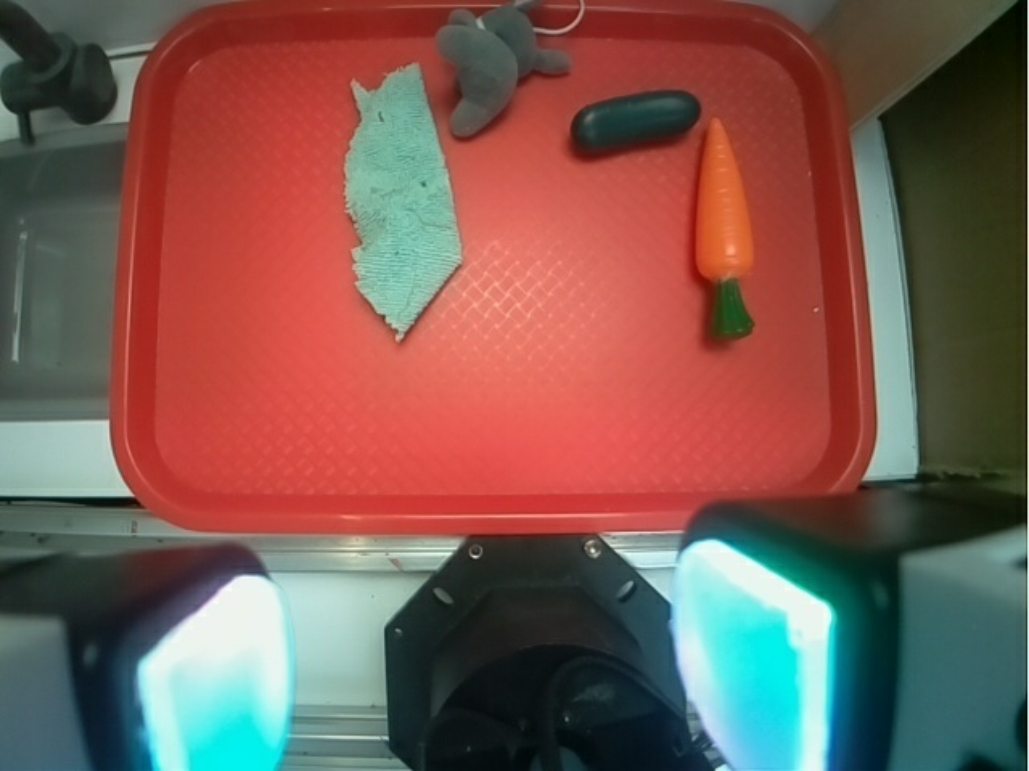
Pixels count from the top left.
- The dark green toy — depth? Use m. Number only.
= 0.277
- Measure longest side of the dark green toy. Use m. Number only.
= 0.071
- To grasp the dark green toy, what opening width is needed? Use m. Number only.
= 0.026
